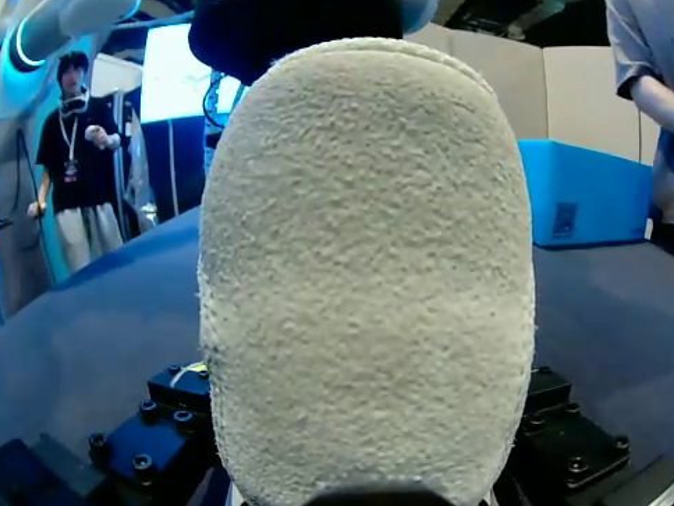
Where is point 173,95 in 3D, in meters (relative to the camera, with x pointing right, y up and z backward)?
(-1.018, 0.939, -1.395)

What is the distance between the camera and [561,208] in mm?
298

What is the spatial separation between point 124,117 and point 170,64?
107.8 centimetres

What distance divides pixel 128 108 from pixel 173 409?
114.65 inches

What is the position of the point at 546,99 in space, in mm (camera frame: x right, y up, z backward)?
(1632, 1218, -1641)

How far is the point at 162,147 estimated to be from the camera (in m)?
1.974

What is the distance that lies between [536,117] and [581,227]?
2.087 metres

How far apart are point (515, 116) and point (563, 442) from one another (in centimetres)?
235.3

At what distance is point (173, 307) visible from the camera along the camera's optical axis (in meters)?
0.221

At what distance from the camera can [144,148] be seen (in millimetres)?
1995

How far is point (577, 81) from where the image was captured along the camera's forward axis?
4.323ft

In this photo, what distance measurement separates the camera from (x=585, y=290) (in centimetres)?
20.3

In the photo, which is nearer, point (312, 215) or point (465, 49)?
point (312, 215)

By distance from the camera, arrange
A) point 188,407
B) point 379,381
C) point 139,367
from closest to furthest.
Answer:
1. point 379,381
2. point 188,407
3. point 139,367

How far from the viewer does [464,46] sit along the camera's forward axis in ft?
5.236

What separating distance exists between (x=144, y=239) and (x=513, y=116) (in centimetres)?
230.3

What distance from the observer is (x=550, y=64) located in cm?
148.8

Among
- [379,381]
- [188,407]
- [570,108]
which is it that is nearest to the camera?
[379,381]

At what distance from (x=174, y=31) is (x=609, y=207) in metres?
2.163

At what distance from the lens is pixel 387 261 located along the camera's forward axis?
0.052 meters

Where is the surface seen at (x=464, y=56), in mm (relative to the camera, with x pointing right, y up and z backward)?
(891, 1424, -1622)

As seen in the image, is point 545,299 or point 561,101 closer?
point 545,299

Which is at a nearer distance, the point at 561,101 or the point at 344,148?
the point at 344,148
